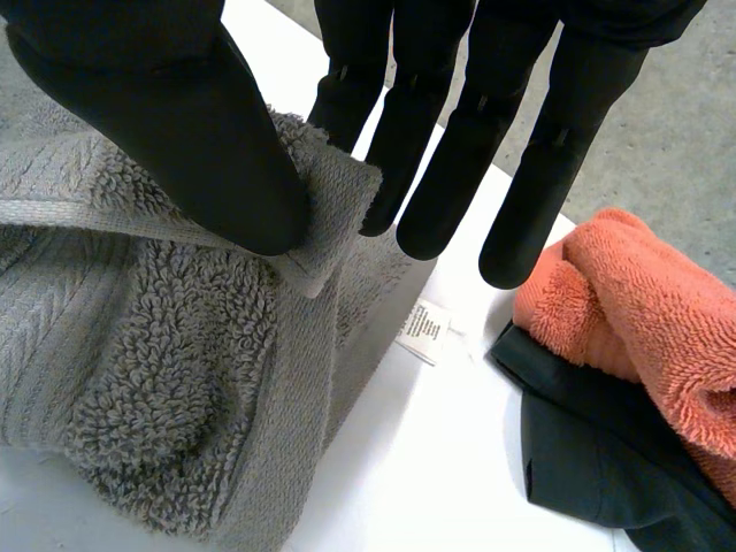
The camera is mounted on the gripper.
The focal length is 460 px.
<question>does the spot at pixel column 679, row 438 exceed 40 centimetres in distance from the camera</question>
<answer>no</answer>
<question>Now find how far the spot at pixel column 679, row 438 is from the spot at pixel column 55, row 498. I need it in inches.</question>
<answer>approx. 10.4 inches</answer>
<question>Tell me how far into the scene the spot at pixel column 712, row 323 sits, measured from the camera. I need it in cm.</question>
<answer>approx. 15.8 centimetres</answer>
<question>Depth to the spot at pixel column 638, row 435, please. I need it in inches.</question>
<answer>approx. 8.7 inches</answer>
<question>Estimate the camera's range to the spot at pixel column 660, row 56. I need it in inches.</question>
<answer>approx. 19.2 inches</answer>
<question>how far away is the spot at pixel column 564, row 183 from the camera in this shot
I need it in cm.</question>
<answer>approx. 11.5 centimetres</answer>
